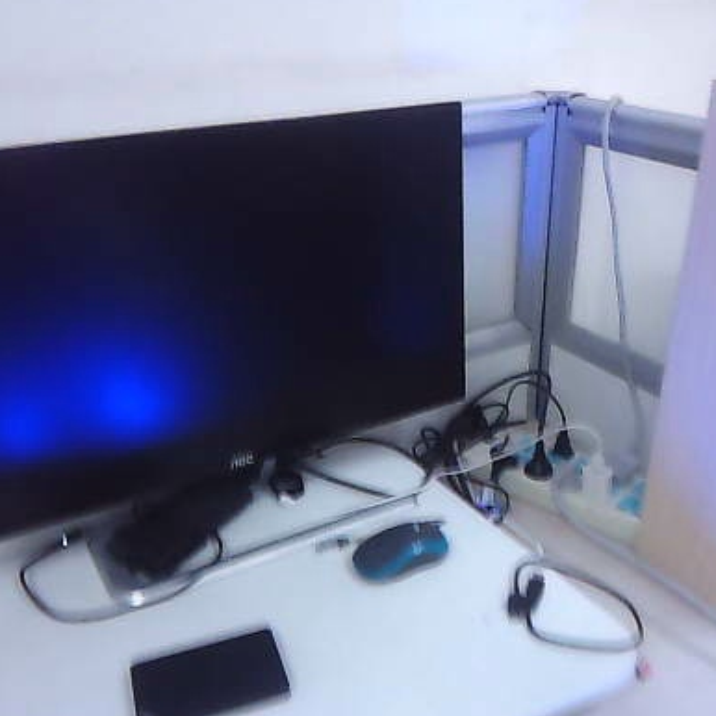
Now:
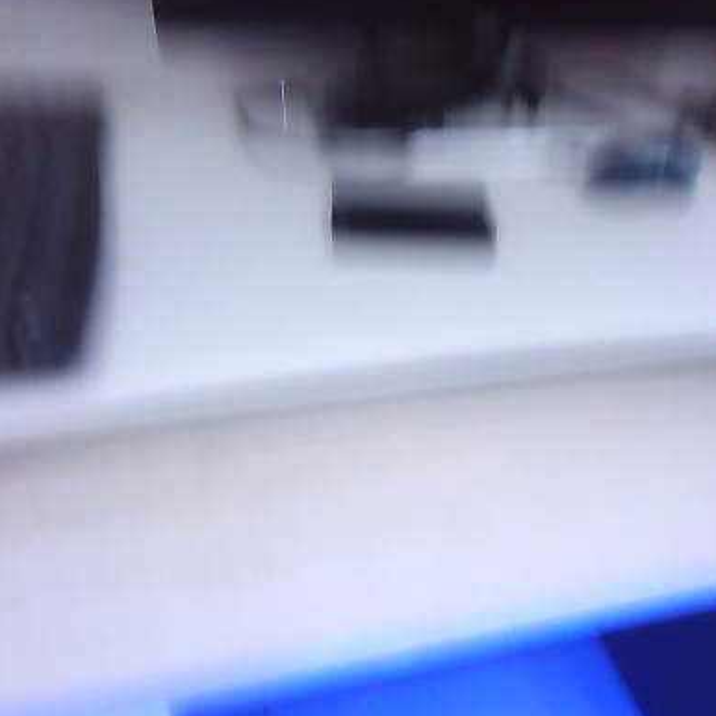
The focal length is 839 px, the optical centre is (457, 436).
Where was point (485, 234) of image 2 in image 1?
[280, 680]
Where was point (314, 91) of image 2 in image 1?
[96, 535]
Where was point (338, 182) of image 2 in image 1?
[136, 661]
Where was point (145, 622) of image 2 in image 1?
out of view
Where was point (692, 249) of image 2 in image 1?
[455, 641]
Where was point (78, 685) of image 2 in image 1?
out of view
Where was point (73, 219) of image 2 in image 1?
out of view
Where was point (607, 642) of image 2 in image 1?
out of view
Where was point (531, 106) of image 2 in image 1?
[297, 490]
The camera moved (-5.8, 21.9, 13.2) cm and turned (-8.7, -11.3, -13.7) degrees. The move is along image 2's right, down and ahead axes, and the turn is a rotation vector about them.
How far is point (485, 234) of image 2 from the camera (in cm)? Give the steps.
In image 1: (280, 680)
Lens distortion: small
Without the rotation = (280, 680) rotated by (8.7, 11.3, 13.7) degrees = (415, 516)
Parallax in y = 516 - 234 = 282 px
Pixels from centre = 516 - 436 = 80 px
Depth = (focal length × move down - pixels from centre × move ahead) / parallax = (839 × 21.9 - 80 × 13.2) / 282 = (18374.1 - 1056) / 282 = 17318.1 / 282 = 61.4 cm
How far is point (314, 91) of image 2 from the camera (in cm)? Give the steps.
In image 1: (96, 535)
Lens distortion: small
Without the rotation = (96, 535) rotated by (8.7, 11.3, 13.7) degrees = (280, 342)
Parallax in y = 342 - 91 = 251 px
Pixels from centre = 342 - 436 = -94 px
Depth = (focal length × move down - pixels from centre × move ahead) / parallax = (839 × 21.9 - (-94) × 13.2) / 251 = (18374.1 - (-1240.8)) / 251 = 19614.9 / 251 = 78.1 cm
